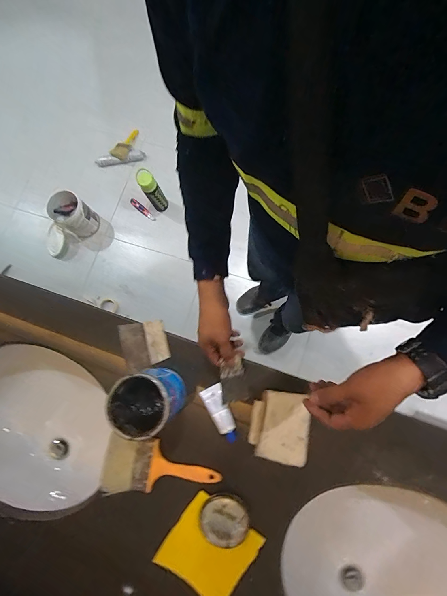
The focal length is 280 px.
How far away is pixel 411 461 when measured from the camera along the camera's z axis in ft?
1.800

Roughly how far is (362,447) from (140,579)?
548mm

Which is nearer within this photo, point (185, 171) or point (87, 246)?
point (185, 171)

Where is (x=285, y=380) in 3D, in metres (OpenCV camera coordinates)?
(0.135, 0.180, 0.607)

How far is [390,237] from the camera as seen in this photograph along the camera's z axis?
36.4cm

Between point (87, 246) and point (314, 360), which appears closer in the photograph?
point (314, 360)

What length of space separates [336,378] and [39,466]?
1.129 metres

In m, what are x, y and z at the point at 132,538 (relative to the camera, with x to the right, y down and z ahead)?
(-0.212, 0.559, 0.650)

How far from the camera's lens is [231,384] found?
0.547 m

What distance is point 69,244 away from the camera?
5.133 ft

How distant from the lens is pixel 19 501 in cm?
66.9

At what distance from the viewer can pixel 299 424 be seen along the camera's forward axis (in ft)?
1.763

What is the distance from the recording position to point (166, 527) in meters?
0.665

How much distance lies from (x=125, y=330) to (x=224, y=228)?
1.048 feet

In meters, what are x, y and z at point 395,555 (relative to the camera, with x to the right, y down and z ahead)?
(0.395, 0.592, 0.642)

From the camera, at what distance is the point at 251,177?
1.060ft

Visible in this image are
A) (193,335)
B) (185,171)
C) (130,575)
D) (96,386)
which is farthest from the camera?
(193,335)

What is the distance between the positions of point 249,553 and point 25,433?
0.611m

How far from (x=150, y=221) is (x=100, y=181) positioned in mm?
497

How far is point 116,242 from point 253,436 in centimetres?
134.9

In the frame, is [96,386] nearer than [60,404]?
No

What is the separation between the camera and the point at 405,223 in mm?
352

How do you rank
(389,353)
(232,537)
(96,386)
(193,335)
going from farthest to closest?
(193,335) → (389,353) → (96,386) → (232,537)
